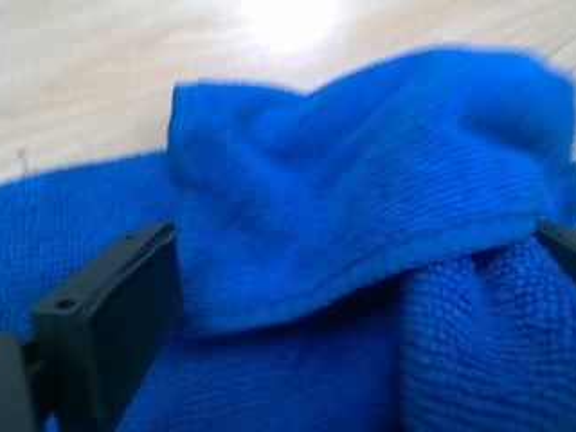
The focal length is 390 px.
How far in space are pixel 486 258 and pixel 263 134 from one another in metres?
0.07

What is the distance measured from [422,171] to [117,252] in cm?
6.4

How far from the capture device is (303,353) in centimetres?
9.3

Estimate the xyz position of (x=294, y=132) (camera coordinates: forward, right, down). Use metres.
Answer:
(0.112, 0.002, -0.024)

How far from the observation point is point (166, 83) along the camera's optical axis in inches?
6.23

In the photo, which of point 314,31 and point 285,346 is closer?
point 285,346

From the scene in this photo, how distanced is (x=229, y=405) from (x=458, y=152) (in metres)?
0.08

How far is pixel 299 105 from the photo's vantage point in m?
0.12

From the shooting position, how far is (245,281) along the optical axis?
0.10 meters

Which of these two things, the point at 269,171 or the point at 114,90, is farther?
the point at 114,90

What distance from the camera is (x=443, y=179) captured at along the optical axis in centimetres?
8.0

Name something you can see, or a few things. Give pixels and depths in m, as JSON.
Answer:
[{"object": "blue cloth", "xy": [357, 234], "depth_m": 0.085}]

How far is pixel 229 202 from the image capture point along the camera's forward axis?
10.6 centimetres

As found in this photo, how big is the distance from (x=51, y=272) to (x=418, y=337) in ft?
0.28

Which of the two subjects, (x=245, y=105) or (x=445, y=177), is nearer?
(x=445, y=177)

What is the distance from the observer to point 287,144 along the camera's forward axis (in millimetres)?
111

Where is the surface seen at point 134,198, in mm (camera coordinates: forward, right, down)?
(111, -43, -5)

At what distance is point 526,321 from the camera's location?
0.223ft
